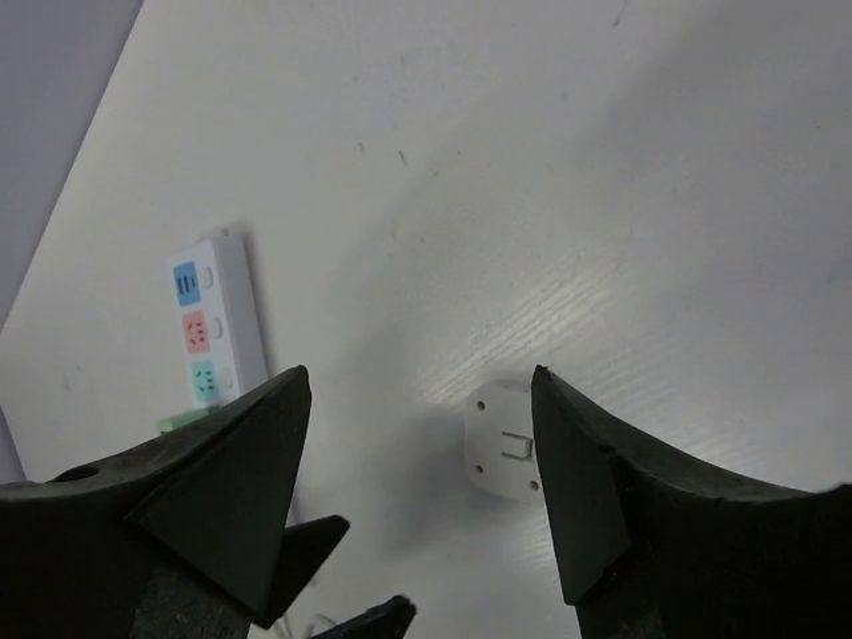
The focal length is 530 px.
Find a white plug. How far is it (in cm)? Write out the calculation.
Position in the image: (501, 465)
Edge pixels: (492, 382), (506, 497)
Size in the image = sqrt((506 - 492)**2 + (497 - 382)**2) = 116 px
Actual size ~ 6.8 cm
Depth = focal length * actual size / size in the image = 530 * 6.8 / 116 = 31.1 cm
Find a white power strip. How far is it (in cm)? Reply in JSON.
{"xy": [211, 280], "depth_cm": 42.0}
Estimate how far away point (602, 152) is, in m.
0.271
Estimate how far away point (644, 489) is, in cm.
6.9
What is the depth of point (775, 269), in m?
0.235
